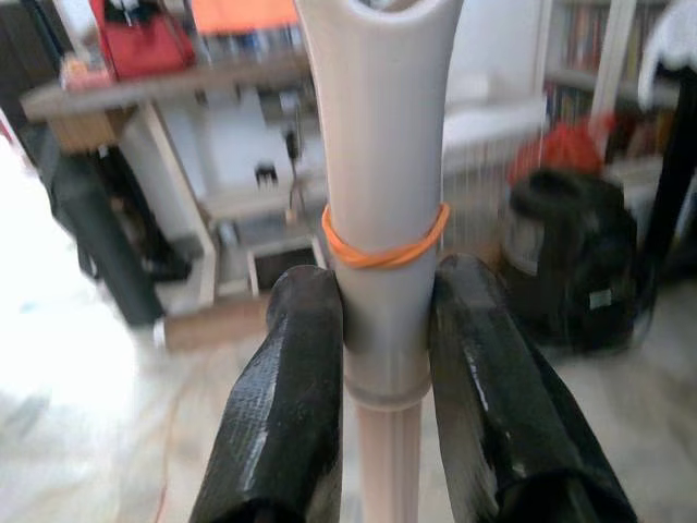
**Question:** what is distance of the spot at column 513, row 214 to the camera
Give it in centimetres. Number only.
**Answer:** 103.6

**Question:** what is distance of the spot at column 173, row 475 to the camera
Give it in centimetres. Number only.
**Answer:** 98.3

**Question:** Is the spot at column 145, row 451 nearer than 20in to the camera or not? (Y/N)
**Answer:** N

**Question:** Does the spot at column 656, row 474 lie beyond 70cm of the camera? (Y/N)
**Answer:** Y

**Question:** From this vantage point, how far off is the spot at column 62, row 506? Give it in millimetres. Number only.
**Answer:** 957

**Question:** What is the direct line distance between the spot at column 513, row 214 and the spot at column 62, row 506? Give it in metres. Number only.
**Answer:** 1.197

